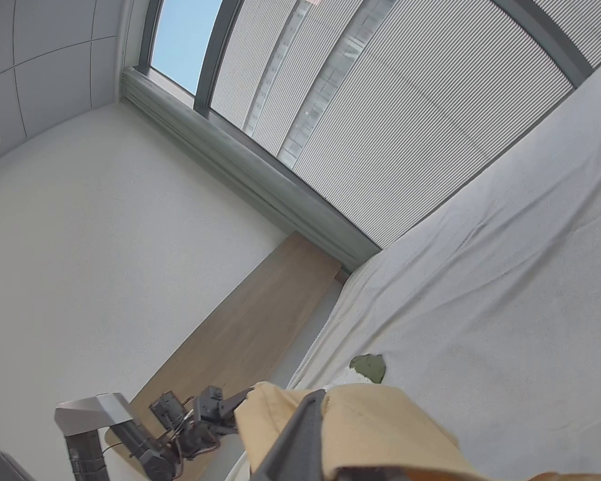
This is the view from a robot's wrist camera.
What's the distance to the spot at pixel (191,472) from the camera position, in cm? 61.7 cm
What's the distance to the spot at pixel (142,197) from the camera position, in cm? 132.1 cm
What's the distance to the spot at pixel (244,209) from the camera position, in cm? 161.3 cm
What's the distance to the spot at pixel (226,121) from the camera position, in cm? 160.7 cm
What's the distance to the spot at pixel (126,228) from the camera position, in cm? 117.1 cm
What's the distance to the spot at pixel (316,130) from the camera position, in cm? 132.5 cm
